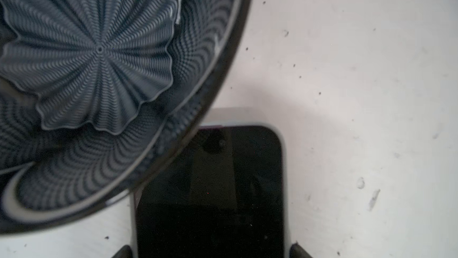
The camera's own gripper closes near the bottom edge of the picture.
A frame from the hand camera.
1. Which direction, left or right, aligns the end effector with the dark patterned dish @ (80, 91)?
left
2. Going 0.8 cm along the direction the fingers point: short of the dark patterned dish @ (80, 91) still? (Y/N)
Y
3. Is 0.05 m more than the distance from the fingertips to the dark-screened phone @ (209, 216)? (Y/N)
Y
